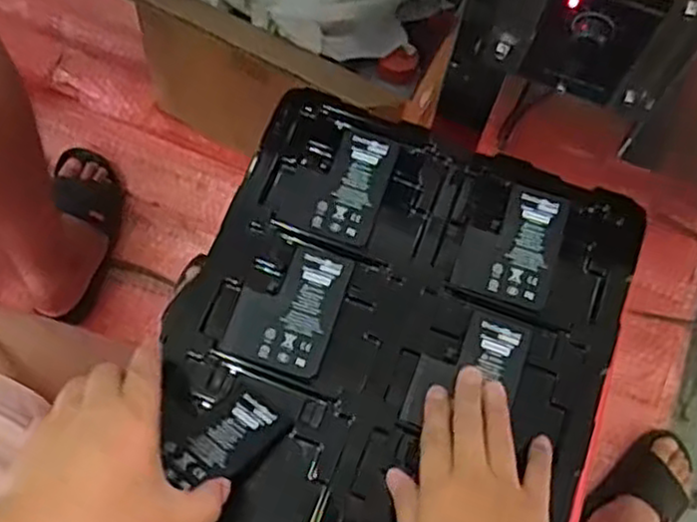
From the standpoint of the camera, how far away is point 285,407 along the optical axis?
47.7 cm

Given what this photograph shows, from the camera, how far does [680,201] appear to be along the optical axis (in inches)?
41.98

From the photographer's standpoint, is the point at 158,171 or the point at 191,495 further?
the point at 158,171

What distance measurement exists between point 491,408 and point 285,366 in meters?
0.14

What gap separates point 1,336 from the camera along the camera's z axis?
52.1cm

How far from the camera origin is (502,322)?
1.646 ft

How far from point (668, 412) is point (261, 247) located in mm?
719

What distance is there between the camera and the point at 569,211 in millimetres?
526

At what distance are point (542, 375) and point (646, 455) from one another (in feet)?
1.84

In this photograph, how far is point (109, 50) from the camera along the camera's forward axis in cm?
111.9

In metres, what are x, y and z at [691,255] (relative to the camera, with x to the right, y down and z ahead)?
(0.492, -0.008, 1.055)

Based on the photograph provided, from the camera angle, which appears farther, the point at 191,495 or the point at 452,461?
the point at 452,461

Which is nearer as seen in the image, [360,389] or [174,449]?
[174,449]

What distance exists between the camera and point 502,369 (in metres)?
0.49

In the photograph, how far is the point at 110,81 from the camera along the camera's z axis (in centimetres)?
106.0

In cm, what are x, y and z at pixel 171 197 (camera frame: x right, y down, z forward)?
(-25.5, -9.1, 105.9)

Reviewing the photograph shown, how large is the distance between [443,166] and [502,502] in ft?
0.78

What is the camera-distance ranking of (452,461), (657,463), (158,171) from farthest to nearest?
(158,171)
(657,463)
(452,461)

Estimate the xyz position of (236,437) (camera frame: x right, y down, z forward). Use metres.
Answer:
(-0.068, 0.108, 0.449)

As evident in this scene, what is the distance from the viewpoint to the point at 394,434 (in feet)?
1.55

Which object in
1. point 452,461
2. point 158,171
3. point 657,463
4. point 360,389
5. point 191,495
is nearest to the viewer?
point 191,495

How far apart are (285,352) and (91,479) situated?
0.555 ft

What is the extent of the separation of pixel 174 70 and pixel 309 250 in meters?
0.51
